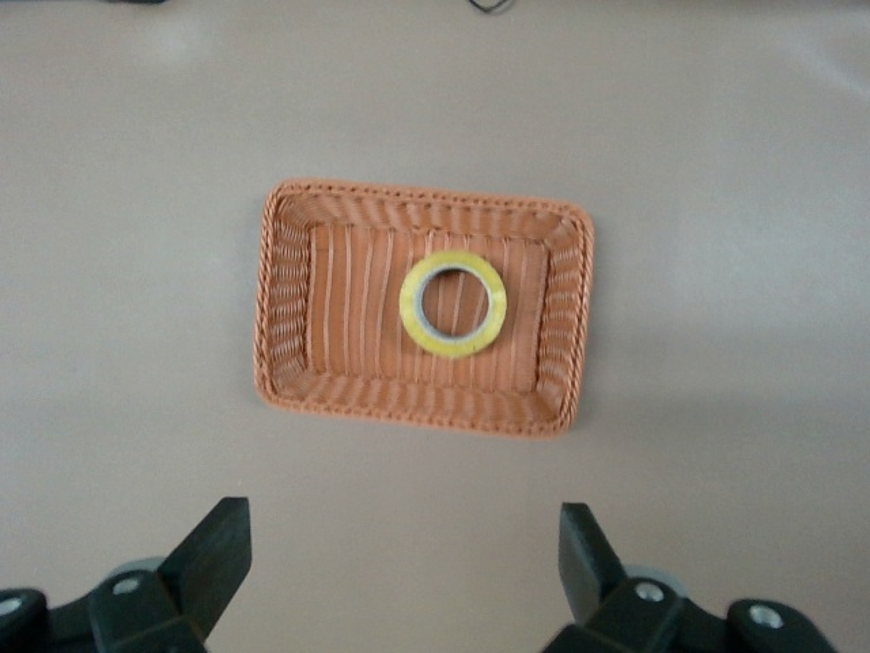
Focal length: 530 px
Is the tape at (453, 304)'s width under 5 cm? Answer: No.
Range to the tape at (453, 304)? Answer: 60.5 cm.
